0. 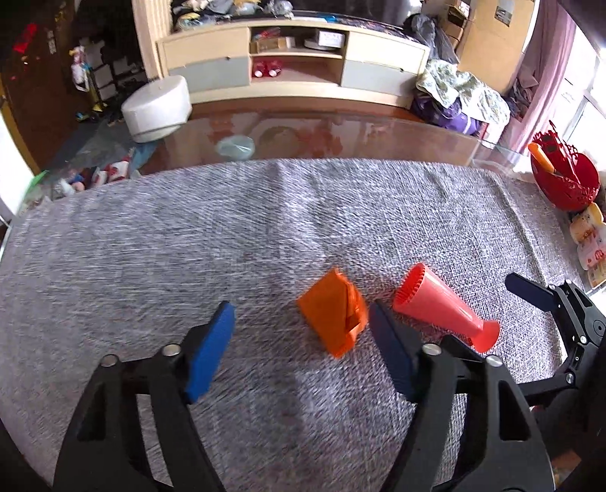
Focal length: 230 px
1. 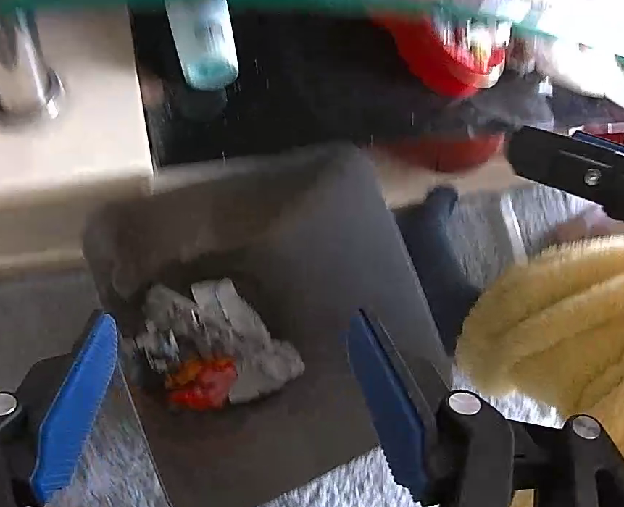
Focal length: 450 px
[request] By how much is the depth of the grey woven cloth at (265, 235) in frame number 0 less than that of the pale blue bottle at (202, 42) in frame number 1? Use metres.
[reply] 0.080
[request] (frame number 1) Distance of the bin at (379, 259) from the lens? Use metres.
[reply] 0.309
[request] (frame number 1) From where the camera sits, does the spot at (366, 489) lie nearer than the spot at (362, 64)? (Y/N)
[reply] N
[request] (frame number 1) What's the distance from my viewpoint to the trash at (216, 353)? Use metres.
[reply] 0.431
